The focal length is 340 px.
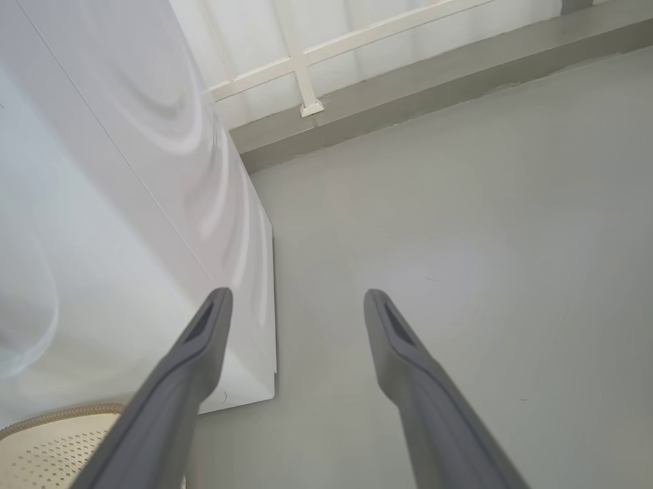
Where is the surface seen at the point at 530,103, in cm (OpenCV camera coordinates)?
(51.5, -35.7, 93.1)

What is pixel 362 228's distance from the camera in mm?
730

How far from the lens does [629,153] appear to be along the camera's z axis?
690 mm

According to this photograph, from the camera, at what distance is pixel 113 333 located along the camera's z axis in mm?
319

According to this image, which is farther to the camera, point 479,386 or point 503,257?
point 503,257

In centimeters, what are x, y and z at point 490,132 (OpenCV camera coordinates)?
(39.4, -27.2, 88.0)

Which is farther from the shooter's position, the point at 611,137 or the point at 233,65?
the point at 233,65

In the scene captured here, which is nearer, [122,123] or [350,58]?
[122,123]

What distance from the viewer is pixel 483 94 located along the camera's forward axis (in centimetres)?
102.6

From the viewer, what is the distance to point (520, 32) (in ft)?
3.710

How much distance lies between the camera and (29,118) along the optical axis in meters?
0.190

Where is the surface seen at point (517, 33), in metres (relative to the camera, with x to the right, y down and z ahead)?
(0.582, -0.647, 1.125)

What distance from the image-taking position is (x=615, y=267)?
512 millimetres

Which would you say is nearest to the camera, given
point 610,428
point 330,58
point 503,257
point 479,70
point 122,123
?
point 122,123

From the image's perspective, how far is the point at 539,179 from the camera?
70.0 cm

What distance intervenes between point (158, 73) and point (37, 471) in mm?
584

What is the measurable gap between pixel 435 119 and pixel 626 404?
2.694 ft

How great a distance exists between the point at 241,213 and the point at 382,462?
41.6cm

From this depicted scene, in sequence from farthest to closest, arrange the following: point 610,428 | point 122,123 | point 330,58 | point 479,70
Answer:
point 330,58, point 479,70, point 610,428, point 122,123

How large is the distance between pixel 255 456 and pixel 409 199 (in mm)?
583

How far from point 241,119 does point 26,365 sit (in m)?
1.003

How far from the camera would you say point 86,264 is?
262 mm

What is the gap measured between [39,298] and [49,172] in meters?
0.165
